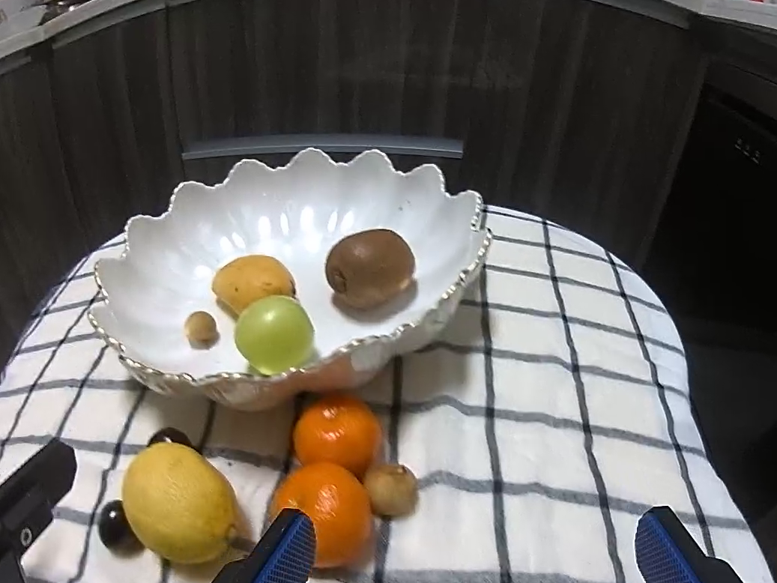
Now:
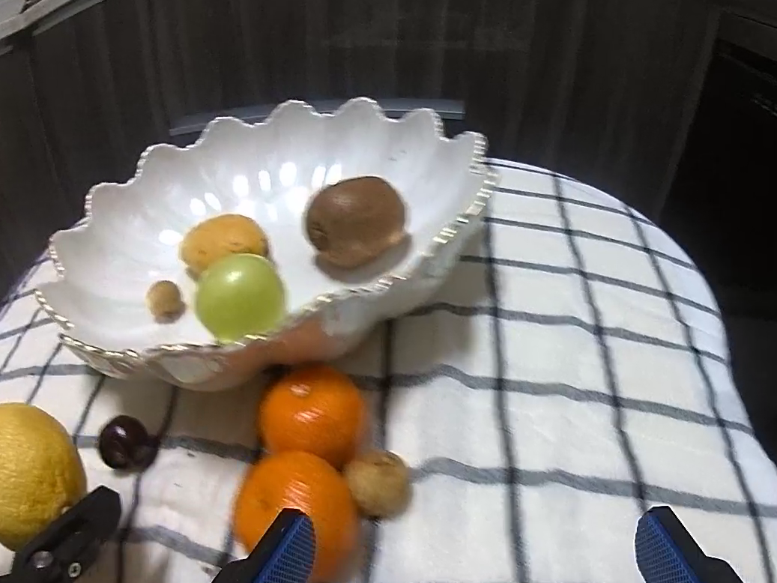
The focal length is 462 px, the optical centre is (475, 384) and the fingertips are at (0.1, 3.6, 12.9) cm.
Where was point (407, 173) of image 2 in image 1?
[413, 224]
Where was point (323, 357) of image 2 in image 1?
[346, 386]
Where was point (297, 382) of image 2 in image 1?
[326, 407]
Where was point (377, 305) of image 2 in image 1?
[393, 346]
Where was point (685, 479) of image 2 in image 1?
[644, 494]
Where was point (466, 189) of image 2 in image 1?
[467, 246]
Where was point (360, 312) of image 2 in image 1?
[380, 353]
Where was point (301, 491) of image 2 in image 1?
[329, 495]
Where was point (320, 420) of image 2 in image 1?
[343, 438]
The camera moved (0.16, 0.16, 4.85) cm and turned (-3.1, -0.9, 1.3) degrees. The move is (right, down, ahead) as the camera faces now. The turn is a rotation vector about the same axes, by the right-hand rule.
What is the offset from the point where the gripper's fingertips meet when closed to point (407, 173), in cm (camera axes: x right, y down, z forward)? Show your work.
In image 1: (413, 224)
Lens distortion: too large to triangulate
Depth by eye ≈ 31.2 cm
Right of the camera ≈ -5.0 cm
Down from the camera ≈ -15.5 cm
From the fingertips = (right, down, depth) − fingertips = (-5.0, -15.5, 31.2) − (0.1, 3.6, 12.9) = (-5.1, -19.1, 18.3) cm
Between the fingers? no
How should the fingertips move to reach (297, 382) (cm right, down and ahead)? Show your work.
In image 1: (326, 407)
Lens distortion: too large to triangulate
Depth by eye ≈ 18.0 cm
Right of the camera ≈ -7.3 cm
Down from the camera ≈ -0.1 cm
From the fingertips = (right, down, depth) − fingertips = (-7.3, -0.1, 18.0) − (0.1, 3.6, 12.9) = (-7.4, -3.7, 5.1) cm
Between the fingers? no
